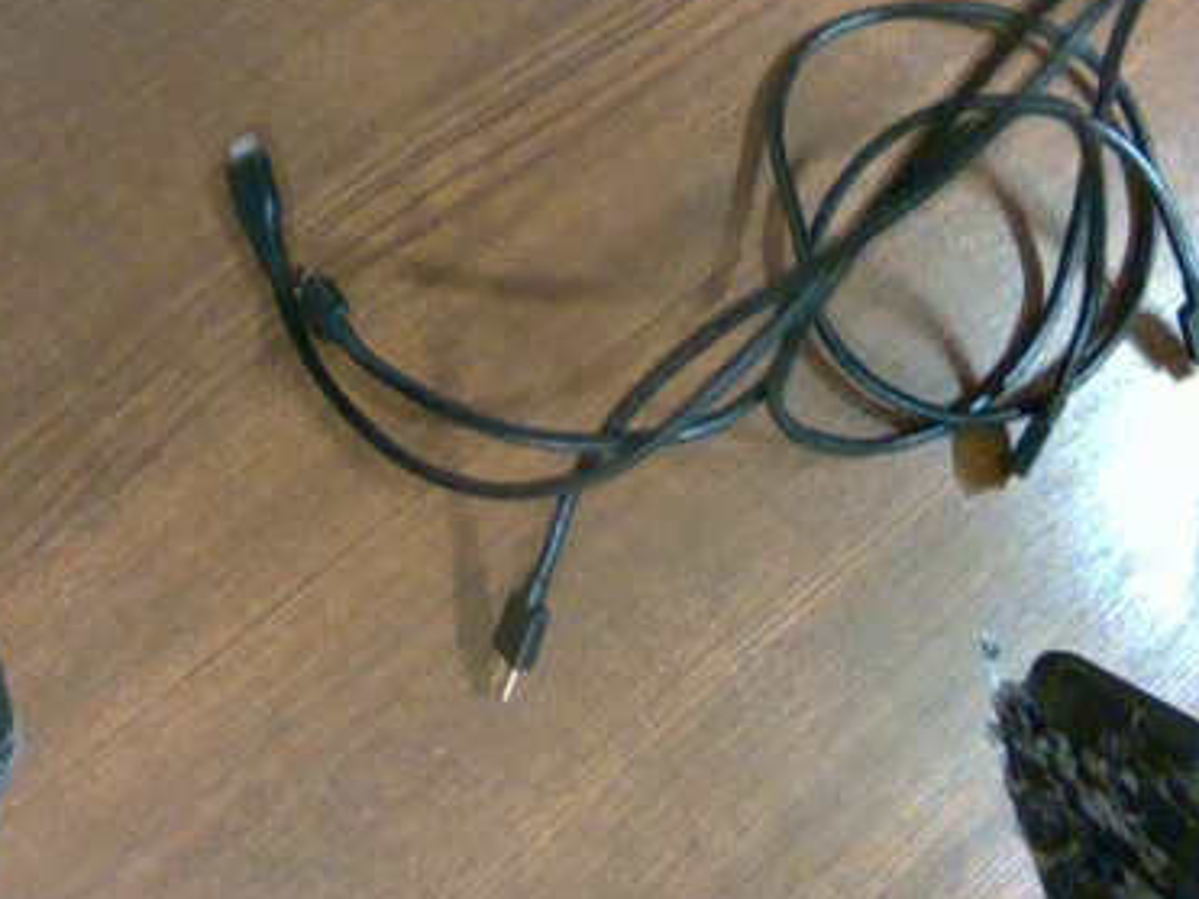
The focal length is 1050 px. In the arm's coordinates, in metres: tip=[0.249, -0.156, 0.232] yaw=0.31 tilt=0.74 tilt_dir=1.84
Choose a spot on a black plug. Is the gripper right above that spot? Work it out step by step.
Black plug: at (518, 632)
Where the gripper would land: (499, 650)
Error right in the image: about 0.006 m
Error up in the image: about 0.005 m
Image right, in the arm's axes = (cos(yaw), sin(yaw)) = (cos(0.31), sin(0.31)) = (0.952, 0.305)
Image up, in the arm's axes = (-sin(yaw), cos(yaw)) = (-0.305, 0.952)
Move = error right * image right + error up * image up = 0.006 * (0.952, 0.305) + 0.005 * (-0.305, 0.952) = (0.004, 0.007) m
Target = tip + move = (0.249, -0.156) + (0.004, 0.007) = (0.253, -0.149) m
Length of the move = sqrt(0.004^2 + 0.007^2) = 0.008 m
Lined up (within 0.02 m)? 0.008 < 0.02, so yes
